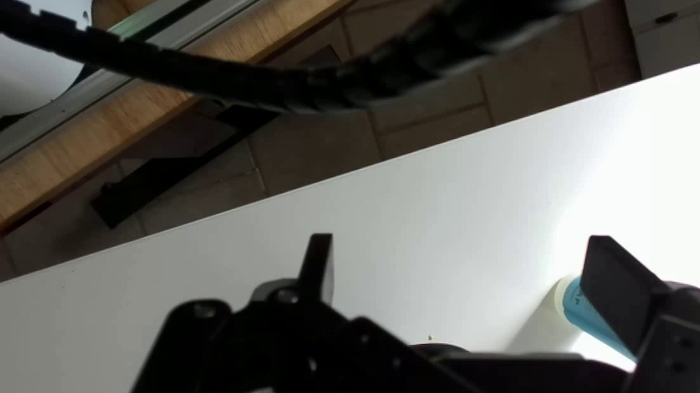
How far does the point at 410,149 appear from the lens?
126.8 centimetres

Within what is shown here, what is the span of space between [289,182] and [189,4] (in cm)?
82.4

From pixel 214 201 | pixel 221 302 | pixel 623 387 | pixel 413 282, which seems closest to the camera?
pixel 623 387

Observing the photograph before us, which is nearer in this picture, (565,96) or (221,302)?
(221,302)

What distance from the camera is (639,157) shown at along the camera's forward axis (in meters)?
0.490

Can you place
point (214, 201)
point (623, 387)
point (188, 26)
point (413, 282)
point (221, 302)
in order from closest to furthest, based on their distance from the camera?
point (623, 387) < point (221, 302) < point (188, 26) < point (413, 282) < point (214, 201)

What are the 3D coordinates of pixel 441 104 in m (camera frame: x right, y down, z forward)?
(0.251, -0.251, 1.268)

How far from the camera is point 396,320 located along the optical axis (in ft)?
1.580

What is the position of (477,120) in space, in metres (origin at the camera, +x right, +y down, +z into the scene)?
(0.355, -0.213, 1.285)

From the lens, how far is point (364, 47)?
1.234m

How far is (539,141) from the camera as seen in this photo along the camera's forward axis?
479 millimetres

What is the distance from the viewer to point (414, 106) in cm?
125.9

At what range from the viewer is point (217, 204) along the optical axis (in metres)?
1.225

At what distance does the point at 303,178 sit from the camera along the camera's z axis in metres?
1.242

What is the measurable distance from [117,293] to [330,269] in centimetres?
38.2

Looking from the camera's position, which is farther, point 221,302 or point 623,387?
point 221,302

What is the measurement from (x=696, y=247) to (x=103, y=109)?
2.066ft

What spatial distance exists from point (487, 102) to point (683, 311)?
4.096ft

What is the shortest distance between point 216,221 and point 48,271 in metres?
0.159

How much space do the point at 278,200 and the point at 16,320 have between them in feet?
0.869

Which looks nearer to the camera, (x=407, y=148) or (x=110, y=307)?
(x=110, y=307)

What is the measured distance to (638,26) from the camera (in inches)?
51.31

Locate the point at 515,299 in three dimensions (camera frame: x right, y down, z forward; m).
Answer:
(0.178, 0.111, 0.492)
